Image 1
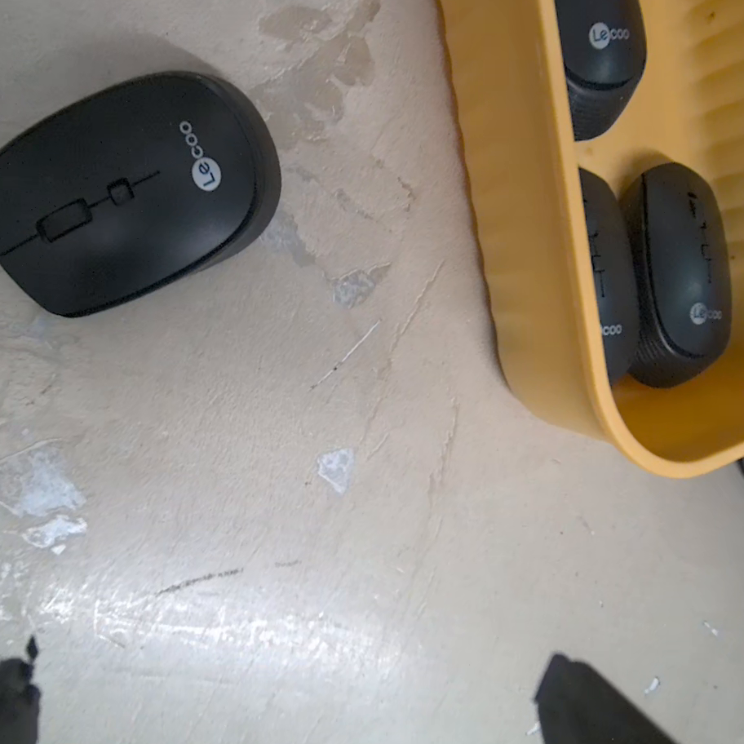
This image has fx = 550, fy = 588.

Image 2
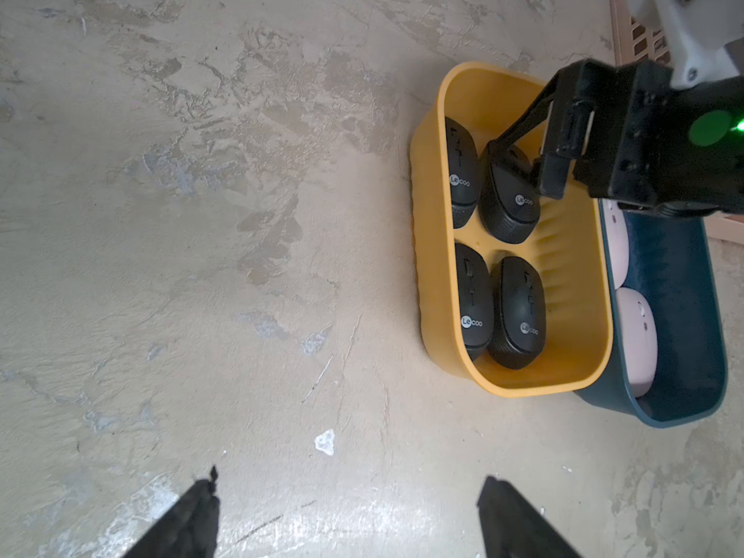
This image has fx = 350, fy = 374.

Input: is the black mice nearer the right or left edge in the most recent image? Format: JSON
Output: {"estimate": "right"}
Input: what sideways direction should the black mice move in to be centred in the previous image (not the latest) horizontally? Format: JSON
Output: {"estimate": "right"}
